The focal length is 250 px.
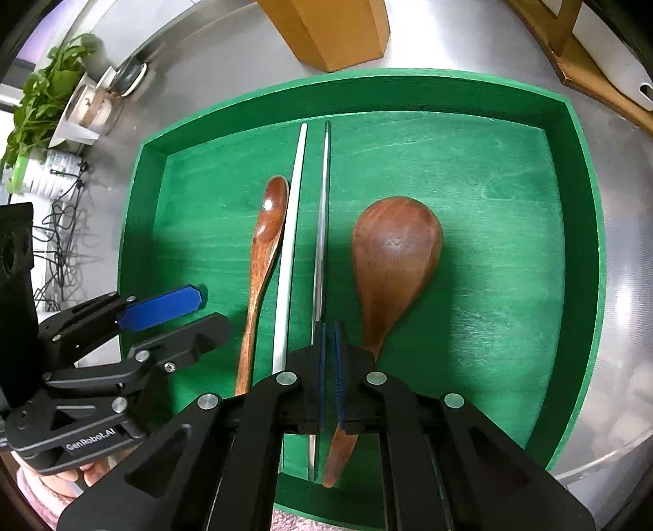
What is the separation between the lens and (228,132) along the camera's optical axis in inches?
6.38

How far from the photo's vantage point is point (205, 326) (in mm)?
110

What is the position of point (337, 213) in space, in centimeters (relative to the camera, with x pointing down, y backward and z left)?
(-3.1, -13.6, -0.6)

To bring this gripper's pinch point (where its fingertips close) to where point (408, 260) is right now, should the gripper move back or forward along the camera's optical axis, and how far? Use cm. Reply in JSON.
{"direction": "back", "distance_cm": 2.1}

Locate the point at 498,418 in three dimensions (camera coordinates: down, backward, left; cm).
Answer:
(8.6, -10.0, -9.9)

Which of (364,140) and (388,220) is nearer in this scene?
(388,220)

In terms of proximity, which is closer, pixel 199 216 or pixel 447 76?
pixel 447 76

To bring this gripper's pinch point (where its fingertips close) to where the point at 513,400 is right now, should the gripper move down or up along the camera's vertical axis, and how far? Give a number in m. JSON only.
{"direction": "down", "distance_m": 0.039}

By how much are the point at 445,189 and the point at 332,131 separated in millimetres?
76

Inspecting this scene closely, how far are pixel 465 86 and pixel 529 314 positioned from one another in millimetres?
126

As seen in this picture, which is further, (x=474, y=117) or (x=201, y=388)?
(x=201, y=388)

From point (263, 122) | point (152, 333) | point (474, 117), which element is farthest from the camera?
point (152, 333)

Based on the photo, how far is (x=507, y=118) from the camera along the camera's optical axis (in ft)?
0.338

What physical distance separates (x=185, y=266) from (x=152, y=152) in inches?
4.60

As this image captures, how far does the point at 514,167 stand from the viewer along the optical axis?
10.5 cm

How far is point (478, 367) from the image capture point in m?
0.108

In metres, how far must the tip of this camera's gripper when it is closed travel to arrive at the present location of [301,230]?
0.061

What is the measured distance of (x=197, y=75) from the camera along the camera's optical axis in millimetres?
210

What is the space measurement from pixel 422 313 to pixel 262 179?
0.125 metres

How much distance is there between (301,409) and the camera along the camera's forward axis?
6.9 cm

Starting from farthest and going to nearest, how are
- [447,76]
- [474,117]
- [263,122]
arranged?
[263,122] → [474,117] → [447,76]

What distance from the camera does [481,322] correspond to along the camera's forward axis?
0.358ft

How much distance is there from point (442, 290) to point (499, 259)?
36 millimetres

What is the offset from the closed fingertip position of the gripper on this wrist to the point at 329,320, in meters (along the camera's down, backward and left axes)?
(-0.009, -0.005, -0.001)

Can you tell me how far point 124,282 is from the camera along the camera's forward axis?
0.527 feet

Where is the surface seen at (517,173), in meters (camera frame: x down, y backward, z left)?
(-0.054, -0.104, -0.109)
